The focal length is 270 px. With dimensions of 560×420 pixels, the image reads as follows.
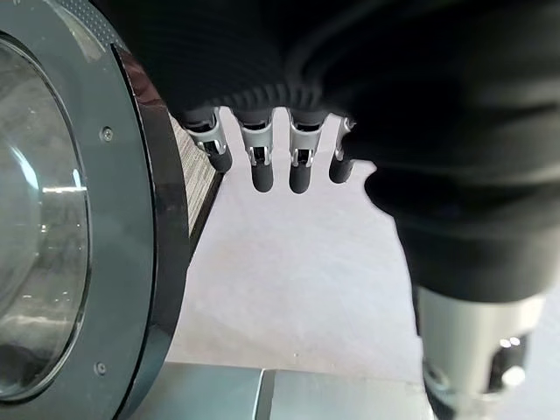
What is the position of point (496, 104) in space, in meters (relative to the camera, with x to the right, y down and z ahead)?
(0.033, -0.019, 0.043)

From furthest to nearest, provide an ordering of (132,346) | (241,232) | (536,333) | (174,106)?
(241,232) → (536,333) → (132,346) → (174,106)

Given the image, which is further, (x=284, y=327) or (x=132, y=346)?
(x=284, y=327)

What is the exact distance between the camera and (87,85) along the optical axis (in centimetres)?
15.3

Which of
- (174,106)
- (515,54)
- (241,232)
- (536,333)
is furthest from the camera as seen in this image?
(241,232)

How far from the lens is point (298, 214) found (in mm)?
980

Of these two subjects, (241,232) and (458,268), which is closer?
(458,268)

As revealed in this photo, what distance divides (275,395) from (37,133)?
0.892 ft

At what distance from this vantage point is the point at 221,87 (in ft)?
0.251

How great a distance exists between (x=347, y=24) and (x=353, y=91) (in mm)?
12

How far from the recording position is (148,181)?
0.488 ft

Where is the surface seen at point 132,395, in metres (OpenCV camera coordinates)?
(-0.093, 0.103, 0.166)

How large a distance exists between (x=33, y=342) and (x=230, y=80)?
0.778 ft

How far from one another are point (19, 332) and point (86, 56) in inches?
7.70

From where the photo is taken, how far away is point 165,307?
0.527 ft

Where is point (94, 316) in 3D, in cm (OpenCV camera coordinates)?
(-11.7, 5.5, 16.7)

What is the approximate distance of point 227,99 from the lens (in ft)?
0.274

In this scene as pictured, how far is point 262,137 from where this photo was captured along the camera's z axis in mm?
155

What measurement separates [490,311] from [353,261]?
797 millimetres

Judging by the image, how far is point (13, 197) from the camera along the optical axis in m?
0.193

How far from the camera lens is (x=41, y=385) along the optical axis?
19.2 cm

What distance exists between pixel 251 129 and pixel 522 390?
2.656ft

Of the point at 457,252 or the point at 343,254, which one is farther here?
the point at 343,254
